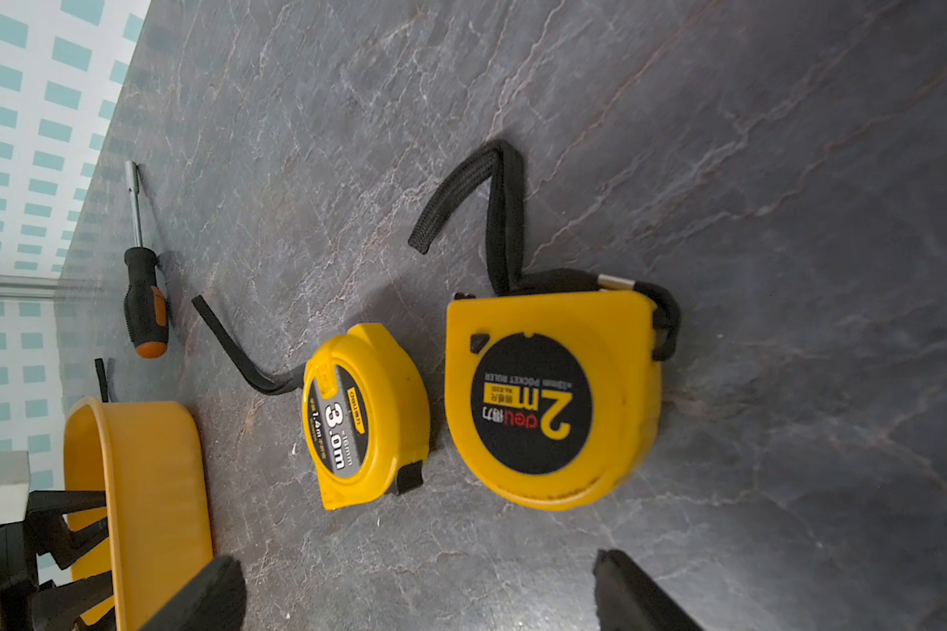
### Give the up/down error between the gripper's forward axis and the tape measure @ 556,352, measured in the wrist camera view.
Up: 38 millimeters.

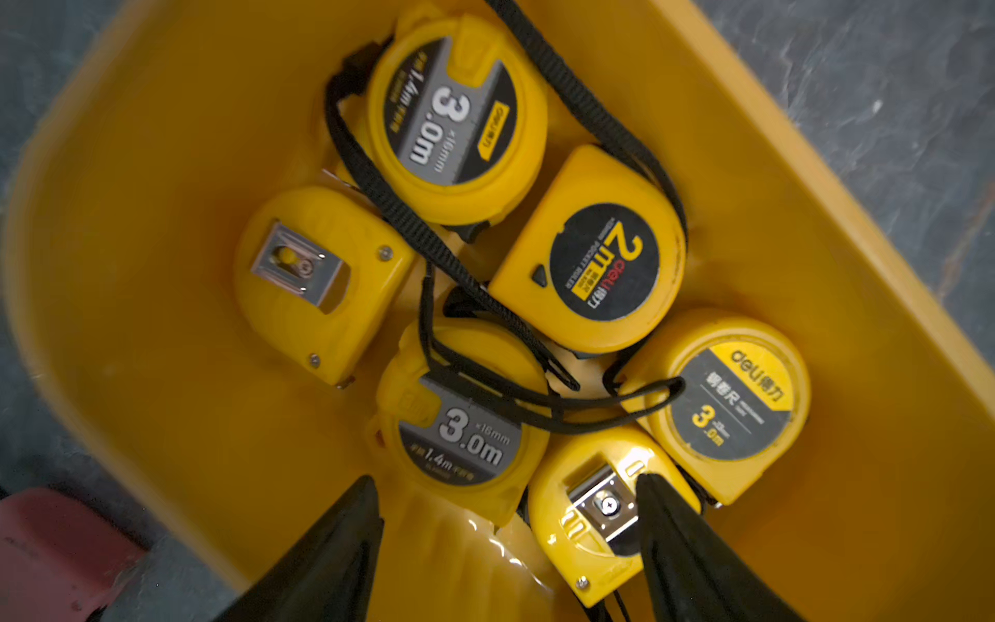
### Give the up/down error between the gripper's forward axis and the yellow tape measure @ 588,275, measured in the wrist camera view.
Up: 45 millimeters.

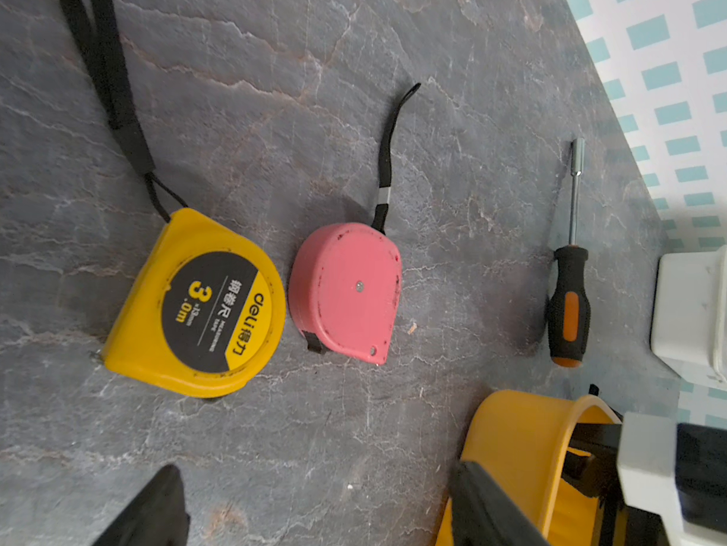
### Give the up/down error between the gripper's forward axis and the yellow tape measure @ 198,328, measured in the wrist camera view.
Up: 9 millimeters.

